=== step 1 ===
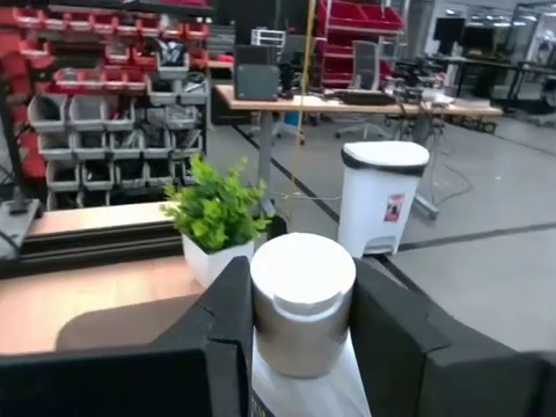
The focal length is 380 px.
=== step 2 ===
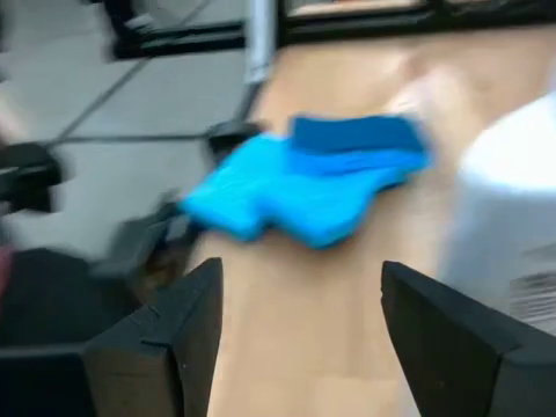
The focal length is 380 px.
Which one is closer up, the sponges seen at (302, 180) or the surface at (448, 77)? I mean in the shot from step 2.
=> The sponges seen at (302, 180)
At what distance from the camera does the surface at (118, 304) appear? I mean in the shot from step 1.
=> Around 0.43 m
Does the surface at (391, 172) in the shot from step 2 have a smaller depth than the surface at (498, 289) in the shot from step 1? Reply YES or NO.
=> YES
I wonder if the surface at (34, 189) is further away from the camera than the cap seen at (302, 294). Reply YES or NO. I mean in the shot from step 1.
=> YES
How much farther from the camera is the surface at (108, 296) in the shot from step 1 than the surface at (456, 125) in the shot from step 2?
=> 0.11 m
